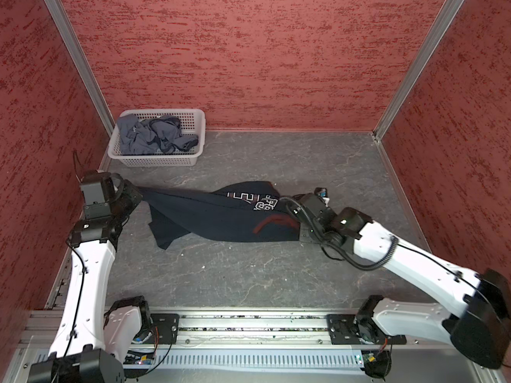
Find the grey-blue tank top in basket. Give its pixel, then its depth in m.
(136, 134), 1.108 m
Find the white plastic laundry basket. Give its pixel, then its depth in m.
(192, 121), 1.204 m
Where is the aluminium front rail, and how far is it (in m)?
(209, 330), 0.764 m
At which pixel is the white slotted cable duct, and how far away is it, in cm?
(164, 360), 70.9 cm
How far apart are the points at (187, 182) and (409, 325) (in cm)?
77.4
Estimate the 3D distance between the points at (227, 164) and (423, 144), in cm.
72.0
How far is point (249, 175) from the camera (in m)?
1.089
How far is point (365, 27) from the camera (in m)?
0.919
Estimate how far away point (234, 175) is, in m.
1.094
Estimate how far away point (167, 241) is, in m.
0.887
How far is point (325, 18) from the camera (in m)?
0.888
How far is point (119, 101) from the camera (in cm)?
115.3
